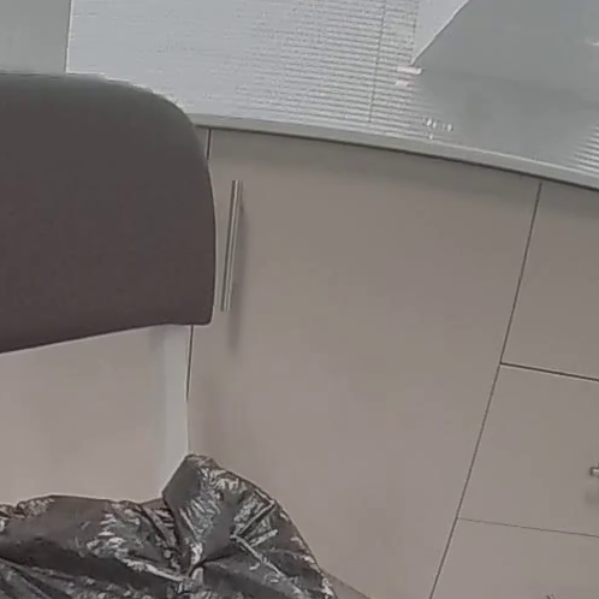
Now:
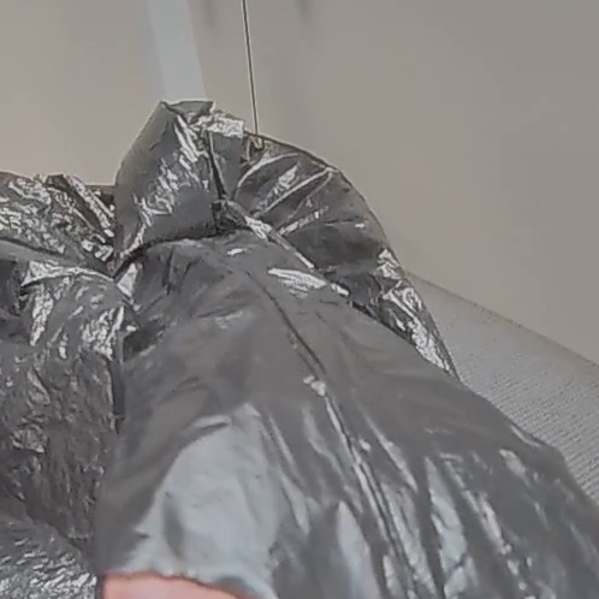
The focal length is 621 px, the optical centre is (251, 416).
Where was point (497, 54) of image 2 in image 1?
[354, 390]
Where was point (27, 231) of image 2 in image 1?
[147, 553]
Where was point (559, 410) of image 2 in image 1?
out of view
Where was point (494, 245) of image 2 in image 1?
[340, 506]
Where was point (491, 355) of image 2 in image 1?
out of view
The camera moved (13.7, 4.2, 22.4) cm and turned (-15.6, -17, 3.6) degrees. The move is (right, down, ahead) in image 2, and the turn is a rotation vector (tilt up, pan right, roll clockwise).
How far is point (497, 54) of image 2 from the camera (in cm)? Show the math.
In image 1: (354, 390)
Lens distortion: too large to triangulate
Depth ≈ 42.5 cm
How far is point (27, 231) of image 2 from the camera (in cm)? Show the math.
In image 1: (147, 553)
Lens distortion: too large to triangulate
Depth ≈ 20.5 cm
